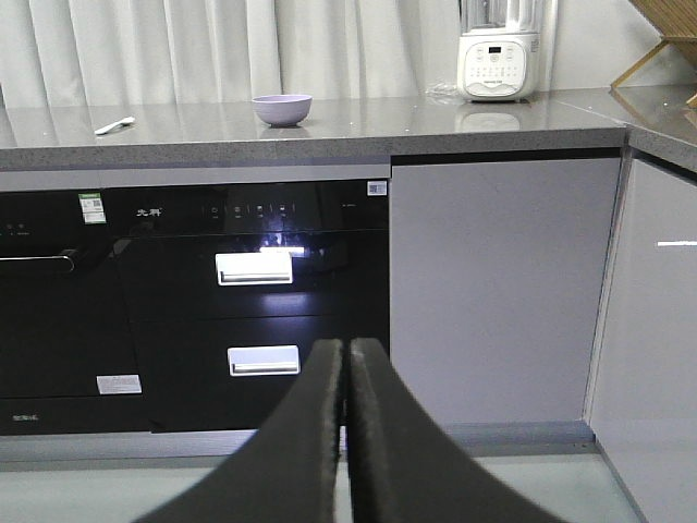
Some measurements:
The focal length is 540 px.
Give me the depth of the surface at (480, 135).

1.05 m

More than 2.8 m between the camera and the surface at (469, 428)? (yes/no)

no

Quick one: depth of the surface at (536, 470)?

1.33 m

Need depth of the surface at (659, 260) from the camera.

0.97 m

